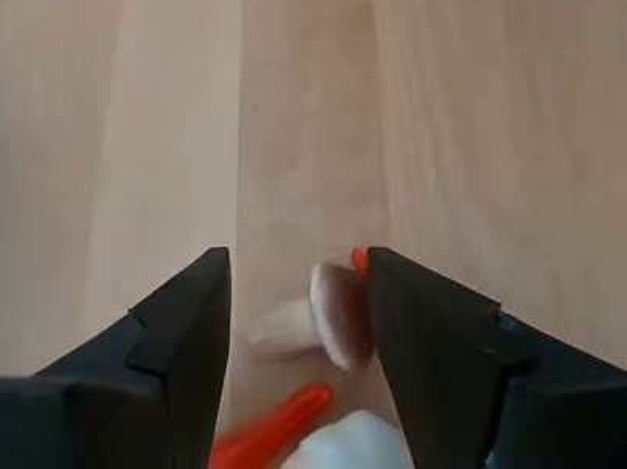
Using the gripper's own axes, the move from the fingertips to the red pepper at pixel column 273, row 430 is 5 millimeters to the left, 49 millimeters down and 7 millimeters forward.
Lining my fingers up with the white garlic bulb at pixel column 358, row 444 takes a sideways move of 15 millimeters to the right.
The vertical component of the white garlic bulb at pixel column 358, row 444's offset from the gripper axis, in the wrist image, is 41 millimeters down.
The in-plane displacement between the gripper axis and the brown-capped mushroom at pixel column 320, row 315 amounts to 7 millimeters to the right and 18 millimeters down.
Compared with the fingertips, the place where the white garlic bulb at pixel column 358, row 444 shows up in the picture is lower.
